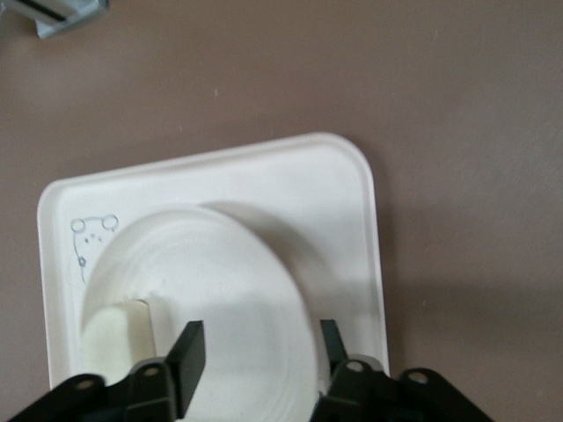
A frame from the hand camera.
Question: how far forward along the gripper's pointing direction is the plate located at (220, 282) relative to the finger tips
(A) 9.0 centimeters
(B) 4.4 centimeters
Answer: A

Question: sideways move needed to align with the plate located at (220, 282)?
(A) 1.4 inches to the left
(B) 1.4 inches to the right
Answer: A

